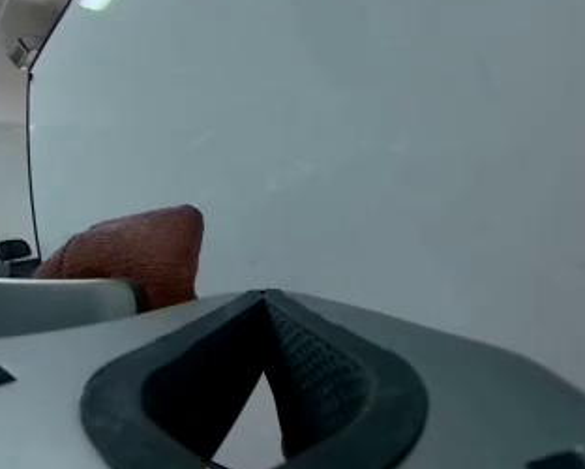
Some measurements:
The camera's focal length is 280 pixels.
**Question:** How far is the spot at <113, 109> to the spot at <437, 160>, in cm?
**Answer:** approx. 40.3 cm

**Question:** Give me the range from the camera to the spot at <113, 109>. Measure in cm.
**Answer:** approx. 32.7 cm

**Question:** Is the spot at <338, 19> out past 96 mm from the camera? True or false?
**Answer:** true

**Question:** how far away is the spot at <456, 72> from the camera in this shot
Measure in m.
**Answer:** approx. 0.149 m

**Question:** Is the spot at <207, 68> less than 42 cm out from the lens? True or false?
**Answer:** true

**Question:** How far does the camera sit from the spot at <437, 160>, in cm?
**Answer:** approx. 17.0 cm

